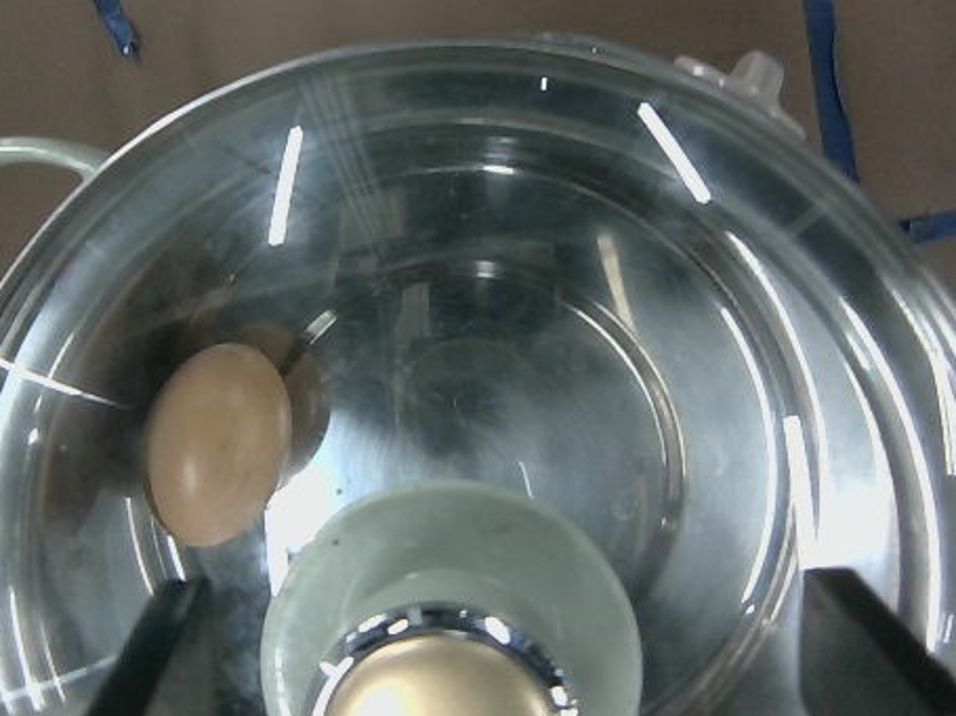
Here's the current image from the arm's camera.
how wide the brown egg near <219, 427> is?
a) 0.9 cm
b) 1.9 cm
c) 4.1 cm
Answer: c
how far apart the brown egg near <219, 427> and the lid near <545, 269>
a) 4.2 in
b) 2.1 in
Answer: a
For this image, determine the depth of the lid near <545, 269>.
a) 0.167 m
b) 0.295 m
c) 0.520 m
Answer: b
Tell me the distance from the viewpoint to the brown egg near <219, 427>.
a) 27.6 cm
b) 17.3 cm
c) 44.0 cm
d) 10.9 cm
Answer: a
